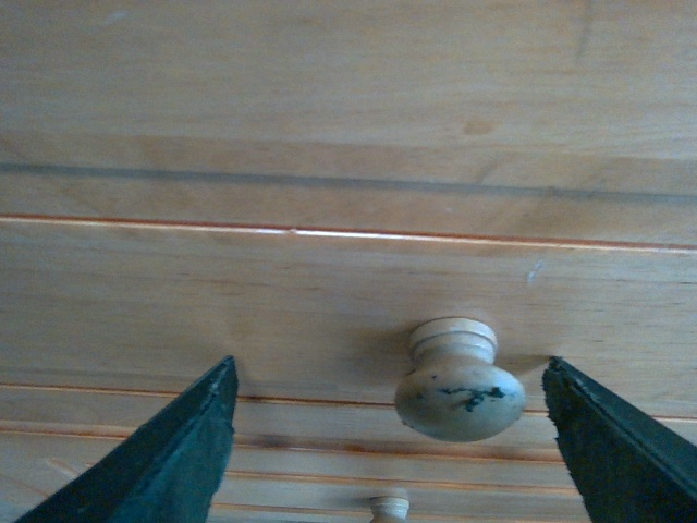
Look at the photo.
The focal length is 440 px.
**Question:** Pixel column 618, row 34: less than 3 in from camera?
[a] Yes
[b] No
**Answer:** [a]

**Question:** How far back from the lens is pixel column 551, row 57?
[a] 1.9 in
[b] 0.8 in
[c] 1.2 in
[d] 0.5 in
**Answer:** [a]

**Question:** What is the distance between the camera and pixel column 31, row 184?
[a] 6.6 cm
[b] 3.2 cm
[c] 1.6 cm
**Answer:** [a]

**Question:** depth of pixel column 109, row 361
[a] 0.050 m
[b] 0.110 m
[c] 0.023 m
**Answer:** [b]

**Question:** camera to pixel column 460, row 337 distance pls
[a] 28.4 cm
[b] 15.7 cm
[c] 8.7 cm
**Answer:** [c]

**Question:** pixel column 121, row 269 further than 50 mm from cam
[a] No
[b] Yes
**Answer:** [b]

